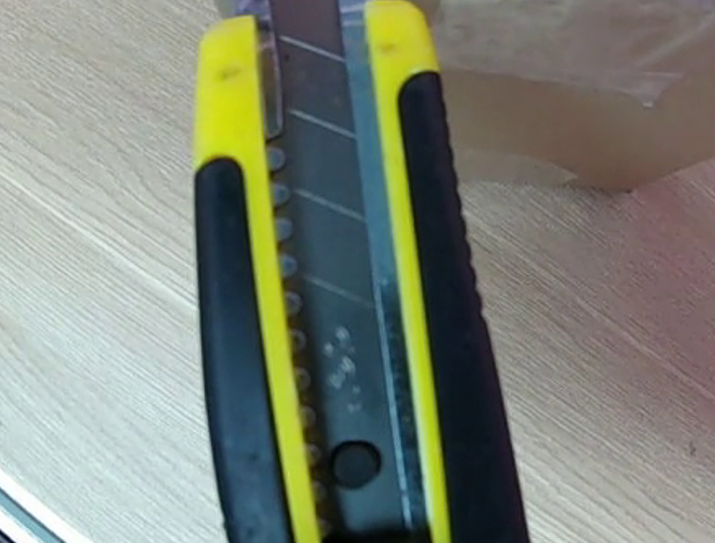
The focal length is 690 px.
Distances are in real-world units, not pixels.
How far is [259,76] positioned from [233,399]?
0.037 meters

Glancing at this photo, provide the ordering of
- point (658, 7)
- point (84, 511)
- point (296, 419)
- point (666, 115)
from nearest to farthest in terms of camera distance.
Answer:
point (296, 419)
point (658, 7)
point (666, 115)
point (84, 511)

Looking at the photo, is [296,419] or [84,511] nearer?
[296,419]

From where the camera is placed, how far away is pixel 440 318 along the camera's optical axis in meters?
0.071

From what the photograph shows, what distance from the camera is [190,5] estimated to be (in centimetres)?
25.1

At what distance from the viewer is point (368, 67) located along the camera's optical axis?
0.260ft

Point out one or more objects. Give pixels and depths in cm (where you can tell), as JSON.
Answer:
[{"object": "yellow-and-black plastic utility knife", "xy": [344, 323], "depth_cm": 7.4}, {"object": "brown taped cardboard express box", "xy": [565, 61]}]

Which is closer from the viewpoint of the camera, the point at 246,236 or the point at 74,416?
the point at 246,236

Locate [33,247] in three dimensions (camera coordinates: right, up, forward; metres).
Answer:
(-0.127, 0.010, 0.245)

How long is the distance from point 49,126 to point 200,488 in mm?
152

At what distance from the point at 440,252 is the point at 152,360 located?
0.641 ft

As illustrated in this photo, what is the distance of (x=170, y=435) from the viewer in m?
0.244

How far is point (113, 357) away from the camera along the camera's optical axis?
0.244 meters

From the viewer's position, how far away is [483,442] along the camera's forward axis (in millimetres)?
68

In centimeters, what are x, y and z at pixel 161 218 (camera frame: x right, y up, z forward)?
(-7.3, 2.0, 24.7)

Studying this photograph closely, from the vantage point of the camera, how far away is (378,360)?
0.073 m

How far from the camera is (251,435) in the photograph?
0.226 feet

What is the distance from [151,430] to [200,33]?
15.2cm
